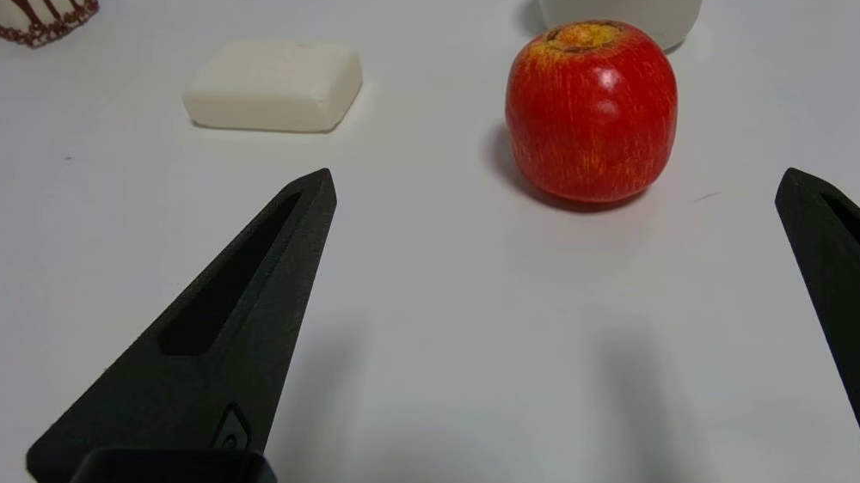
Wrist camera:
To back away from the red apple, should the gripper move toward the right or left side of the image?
left
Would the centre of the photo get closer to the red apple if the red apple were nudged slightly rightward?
no
